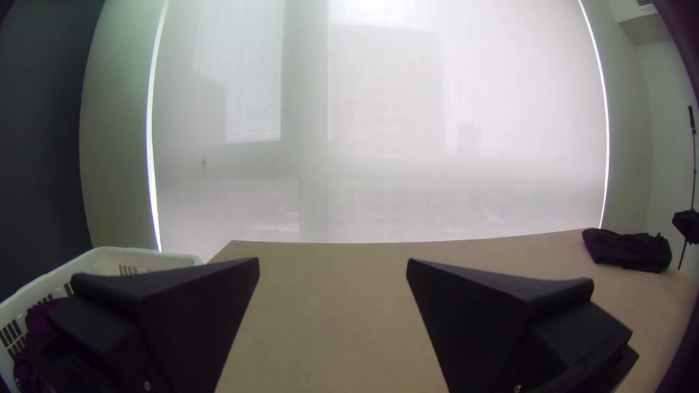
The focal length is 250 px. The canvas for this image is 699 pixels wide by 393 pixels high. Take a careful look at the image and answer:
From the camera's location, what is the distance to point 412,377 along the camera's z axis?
17.8cm

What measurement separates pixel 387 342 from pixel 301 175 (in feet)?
1.655

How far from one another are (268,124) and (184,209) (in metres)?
0.383

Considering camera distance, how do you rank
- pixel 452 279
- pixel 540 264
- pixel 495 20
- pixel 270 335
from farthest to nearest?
pixel 495 20 > pixel 540 264 > pixel 270 335 > pixel 452 279

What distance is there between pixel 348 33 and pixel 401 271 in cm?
59.6

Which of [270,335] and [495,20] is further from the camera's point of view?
[495,20]

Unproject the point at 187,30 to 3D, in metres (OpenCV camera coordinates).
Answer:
(-0.457, -0.542, 0.559)

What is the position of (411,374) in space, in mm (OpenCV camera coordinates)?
(73, 158, 181)

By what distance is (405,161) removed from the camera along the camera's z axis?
64.5 centimetres

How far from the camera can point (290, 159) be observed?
25.68 inches

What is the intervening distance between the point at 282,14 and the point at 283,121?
1.068ft

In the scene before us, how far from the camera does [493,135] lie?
61.5 cm

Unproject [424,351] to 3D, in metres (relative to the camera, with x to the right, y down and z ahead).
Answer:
(0.094, 0.151, 0.209)

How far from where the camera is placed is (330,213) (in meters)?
0.684

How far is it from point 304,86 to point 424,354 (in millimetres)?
624

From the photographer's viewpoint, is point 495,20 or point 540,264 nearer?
point 540,264

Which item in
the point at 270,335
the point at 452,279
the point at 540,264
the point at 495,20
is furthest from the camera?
the point at 495,20

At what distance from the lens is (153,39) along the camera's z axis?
56.2 cm

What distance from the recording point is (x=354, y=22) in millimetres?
556

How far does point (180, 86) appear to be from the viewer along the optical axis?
60.6 cm

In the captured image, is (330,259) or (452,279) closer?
(452,279)

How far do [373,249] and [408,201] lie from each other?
0.271 m

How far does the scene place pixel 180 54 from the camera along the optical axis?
580 millimetres
